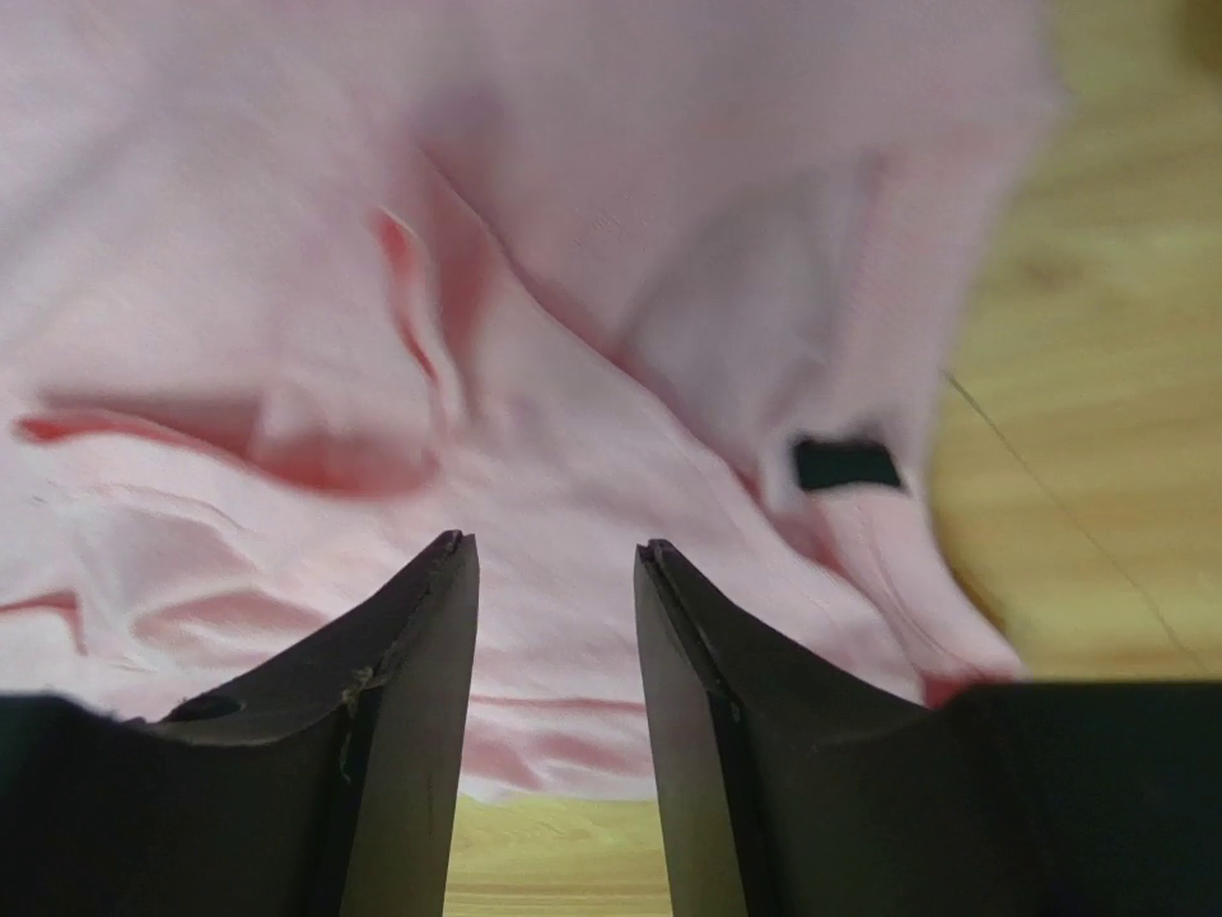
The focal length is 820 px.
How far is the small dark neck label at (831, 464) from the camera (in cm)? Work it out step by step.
Real span ≈ 2.0 cm
Edge pixels: (792, 466), (894, 461)
Span in pixels = √((894 - 792)² + (466 - 461)²) = 102 px
Distance from the camera = focal length × real span / span in pixels = 820 × 2.0 / 102 = 16.1 cm
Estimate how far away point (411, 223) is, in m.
0.14
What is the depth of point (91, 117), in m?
0.14
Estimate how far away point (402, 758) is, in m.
0.09
